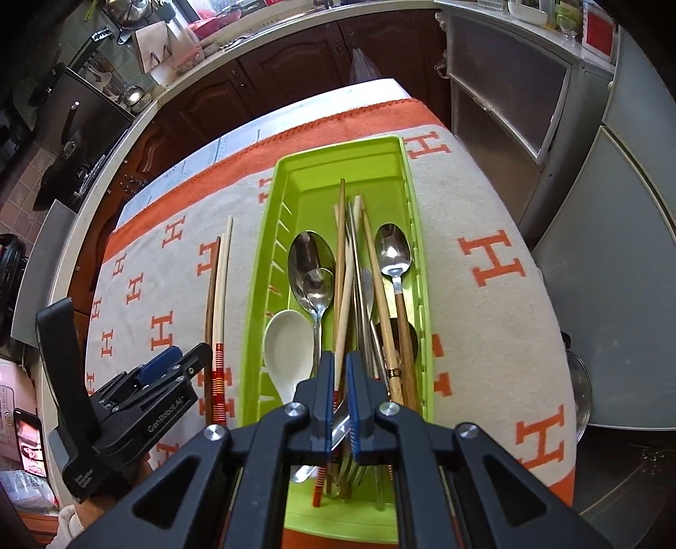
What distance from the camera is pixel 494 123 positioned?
57.2 cm

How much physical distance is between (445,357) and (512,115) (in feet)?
2.30

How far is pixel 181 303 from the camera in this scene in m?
0.26

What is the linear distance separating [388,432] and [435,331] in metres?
0.12

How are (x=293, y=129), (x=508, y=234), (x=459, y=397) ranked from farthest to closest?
(x=293, y=129), (x=508, y=234), (x=459, y=397)

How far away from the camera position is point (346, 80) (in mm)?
724

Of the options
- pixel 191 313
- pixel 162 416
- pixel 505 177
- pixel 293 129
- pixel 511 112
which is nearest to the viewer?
pixel 162 416

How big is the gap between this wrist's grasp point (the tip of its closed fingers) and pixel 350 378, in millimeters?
29

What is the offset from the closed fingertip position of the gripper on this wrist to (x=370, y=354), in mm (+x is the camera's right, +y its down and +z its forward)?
(19, 4, 33)

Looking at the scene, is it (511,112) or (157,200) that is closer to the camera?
(157,200)

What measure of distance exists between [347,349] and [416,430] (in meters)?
0.11

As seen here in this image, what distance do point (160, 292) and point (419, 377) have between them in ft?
1.02

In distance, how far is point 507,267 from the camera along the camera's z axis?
0.566 feet

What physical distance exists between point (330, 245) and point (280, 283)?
0.06m

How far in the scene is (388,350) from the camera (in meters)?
0.16

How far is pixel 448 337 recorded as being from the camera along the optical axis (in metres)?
0.17

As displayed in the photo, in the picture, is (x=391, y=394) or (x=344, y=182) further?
(x=344, y=182)

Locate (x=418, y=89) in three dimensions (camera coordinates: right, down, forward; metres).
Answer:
(0.316, -0.798, 0.753)

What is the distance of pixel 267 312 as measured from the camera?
0.597 feet

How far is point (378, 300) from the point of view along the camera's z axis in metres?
0.17

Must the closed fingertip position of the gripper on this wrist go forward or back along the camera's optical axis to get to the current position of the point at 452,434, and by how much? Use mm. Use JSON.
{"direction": "back", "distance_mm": 62}

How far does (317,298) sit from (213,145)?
0.41 m

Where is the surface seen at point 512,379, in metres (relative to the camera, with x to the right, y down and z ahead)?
(0.122, 0.062, 0.144)

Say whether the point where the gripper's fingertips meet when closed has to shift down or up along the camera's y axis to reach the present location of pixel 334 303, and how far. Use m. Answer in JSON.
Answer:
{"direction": "up", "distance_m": 0.027}

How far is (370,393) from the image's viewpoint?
0.09 metres

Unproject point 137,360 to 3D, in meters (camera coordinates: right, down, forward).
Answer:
(-0.260, 0.090, 0.250)
